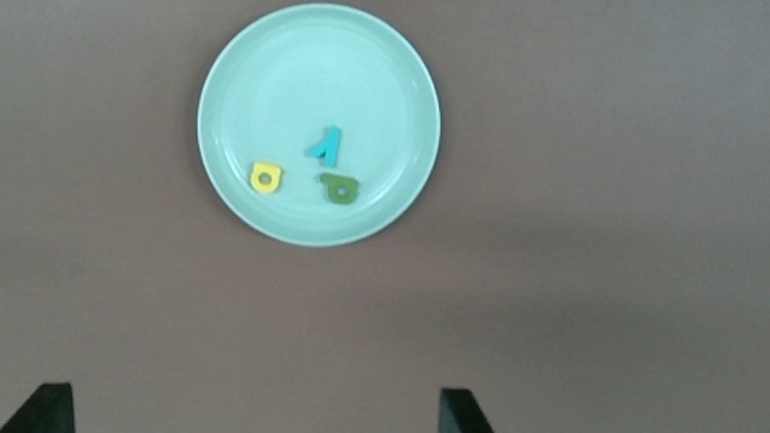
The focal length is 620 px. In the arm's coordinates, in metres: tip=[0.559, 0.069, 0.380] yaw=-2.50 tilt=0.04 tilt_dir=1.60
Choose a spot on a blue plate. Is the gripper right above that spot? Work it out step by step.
Blue plate: at (319, 103)
Spot straight below the gripper: (297, 177)
Error right in the image ≈ 0.020 m
Error up in the image ≈ 0.064 m
Image right, in the arm's axes = (cos(yaw), sin(yaw)) = (cos(-2.50), sin(-2.50)) = (-0.801, -0.598)
Image up, in the arm's axes = (-sin(yaw), cos(yaw)) = (0.598, -0.801)
Move = error right · image right + error up · image up = 0.020 · (-0.801, -0.598) + 0.064 · (0.598, -0.801) = (0.022, -0.063) m
New position = tip + move = (0.559, 0.069) + (0.022, -0.063) = (0.581, 0.006) m
Distance to move = √(0.022² + (-0.063)²) = 0.067 m
Lined up (within 0.02 m)? 0.067 ≥ 0.02, so no
